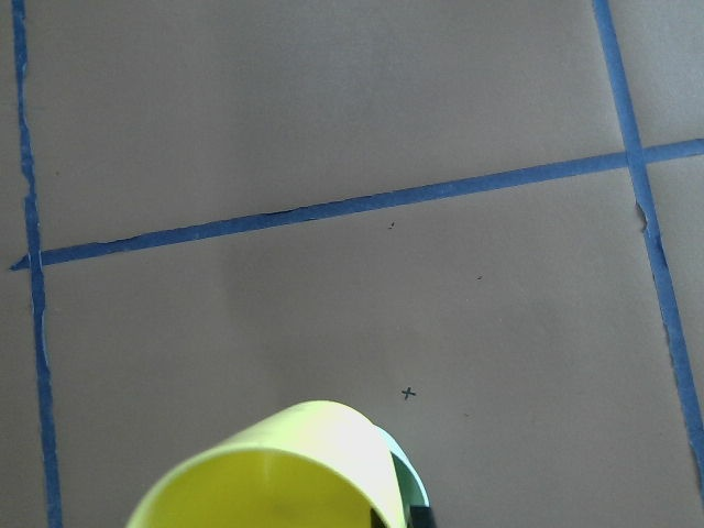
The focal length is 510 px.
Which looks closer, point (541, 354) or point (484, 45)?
point (541, 354)

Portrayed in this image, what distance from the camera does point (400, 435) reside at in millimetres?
315

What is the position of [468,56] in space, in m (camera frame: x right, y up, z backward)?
(0.076, 0.136, -0.337)

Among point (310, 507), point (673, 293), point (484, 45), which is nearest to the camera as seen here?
point (310, 507)

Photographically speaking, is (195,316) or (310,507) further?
(195,316)

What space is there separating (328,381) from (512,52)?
9.67 inches

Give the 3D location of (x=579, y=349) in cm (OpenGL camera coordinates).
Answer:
(13.9, -5.3, -31.2)

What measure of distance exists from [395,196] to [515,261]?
8.6 cm

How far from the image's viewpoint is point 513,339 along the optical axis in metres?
0.316

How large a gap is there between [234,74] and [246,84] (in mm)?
11

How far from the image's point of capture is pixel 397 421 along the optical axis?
0.316 meters

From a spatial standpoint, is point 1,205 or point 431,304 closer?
point 431,304

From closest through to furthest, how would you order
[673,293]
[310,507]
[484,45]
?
[310,507], [673,293], [484,45]

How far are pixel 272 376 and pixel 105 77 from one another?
0.239m

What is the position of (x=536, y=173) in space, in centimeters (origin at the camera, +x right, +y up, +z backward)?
(11.7, 5.7, -32.5)

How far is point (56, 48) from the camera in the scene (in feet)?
1.185

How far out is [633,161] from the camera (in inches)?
12.66

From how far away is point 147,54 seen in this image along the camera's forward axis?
0.355 m

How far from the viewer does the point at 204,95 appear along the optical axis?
349 millimetres

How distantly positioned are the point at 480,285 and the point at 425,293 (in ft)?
0.114

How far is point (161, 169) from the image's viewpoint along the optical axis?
34.5cm

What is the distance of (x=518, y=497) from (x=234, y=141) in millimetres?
289

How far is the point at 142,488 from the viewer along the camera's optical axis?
32.4 centimetres
